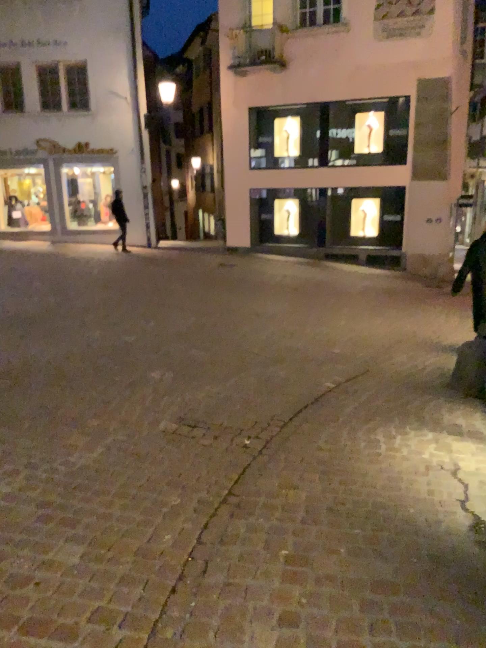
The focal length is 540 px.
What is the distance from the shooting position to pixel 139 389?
412 centimetres

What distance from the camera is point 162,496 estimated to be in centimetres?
259

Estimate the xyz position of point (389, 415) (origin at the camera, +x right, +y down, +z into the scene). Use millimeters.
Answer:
(1042, 693, 3828)

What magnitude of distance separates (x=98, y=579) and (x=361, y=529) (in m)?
1.09

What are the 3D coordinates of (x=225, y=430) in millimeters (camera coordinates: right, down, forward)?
(-107, 727, 3480)

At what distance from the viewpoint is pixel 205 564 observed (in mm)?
2090

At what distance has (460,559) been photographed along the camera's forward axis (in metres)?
2.10

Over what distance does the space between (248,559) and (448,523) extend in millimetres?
907

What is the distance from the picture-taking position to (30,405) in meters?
3.69

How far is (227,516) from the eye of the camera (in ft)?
7.99

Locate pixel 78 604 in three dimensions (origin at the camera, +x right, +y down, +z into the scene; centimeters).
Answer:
(-55, 98, 184)

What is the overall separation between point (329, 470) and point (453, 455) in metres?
0.76

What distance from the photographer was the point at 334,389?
4.43m

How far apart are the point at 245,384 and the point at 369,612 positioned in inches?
106

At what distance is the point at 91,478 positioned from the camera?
8.90 ft

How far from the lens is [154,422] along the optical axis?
11.5ft

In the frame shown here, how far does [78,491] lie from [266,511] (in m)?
0.89
